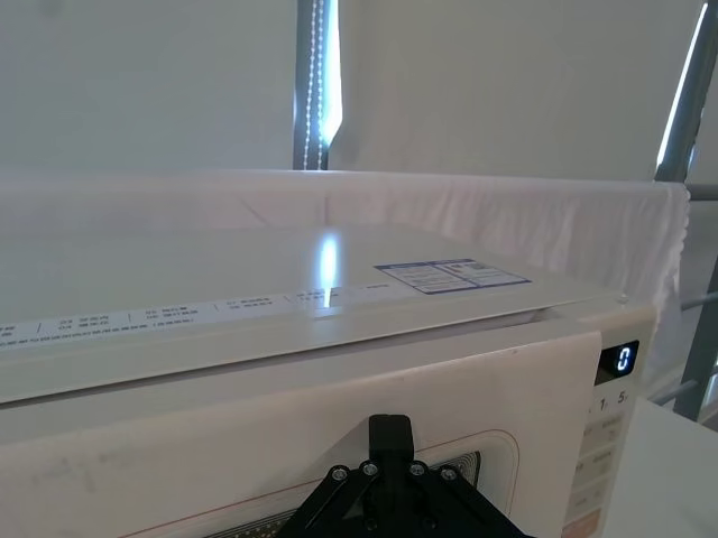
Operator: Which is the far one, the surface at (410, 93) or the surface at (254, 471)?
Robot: The surface at (410, 93)
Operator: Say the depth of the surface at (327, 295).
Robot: 247 mm
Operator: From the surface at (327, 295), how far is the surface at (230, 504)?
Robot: 115 mm
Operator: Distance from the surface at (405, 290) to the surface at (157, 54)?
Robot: 553 mm
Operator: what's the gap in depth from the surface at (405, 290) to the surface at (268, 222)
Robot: 229 mm
